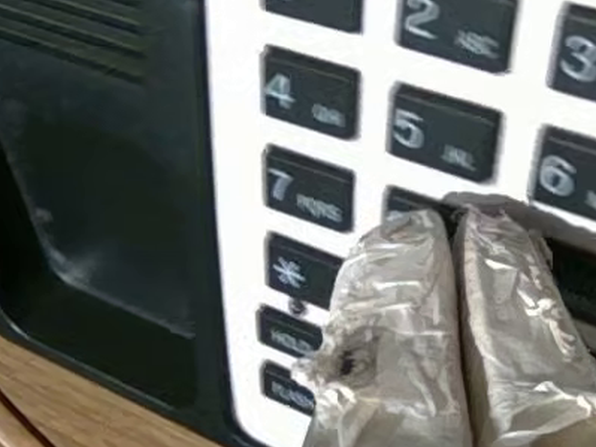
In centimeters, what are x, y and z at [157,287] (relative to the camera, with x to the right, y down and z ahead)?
(-2.8, 1.3, 19.7)

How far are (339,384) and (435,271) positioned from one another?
0.89 inches

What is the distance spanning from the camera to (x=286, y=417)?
0.172 metres

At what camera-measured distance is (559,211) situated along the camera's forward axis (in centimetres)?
12.1

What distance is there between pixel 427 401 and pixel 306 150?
0.183ft

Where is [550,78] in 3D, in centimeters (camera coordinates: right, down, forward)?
(3.0, -1.7, 11.4)

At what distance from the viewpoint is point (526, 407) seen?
0.094 m

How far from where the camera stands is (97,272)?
209 millimetres

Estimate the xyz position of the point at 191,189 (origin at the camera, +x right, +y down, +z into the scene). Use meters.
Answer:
(-0.017, -0.005, 0.159)

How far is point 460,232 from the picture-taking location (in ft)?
0.412

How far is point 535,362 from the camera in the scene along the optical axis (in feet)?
0.327

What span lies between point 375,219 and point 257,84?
2.6cm

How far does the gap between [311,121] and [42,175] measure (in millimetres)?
81

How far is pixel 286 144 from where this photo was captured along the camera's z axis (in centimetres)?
14.4

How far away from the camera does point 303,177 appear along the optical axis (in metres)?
0.143

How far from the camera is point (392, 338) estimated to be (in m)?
0.104
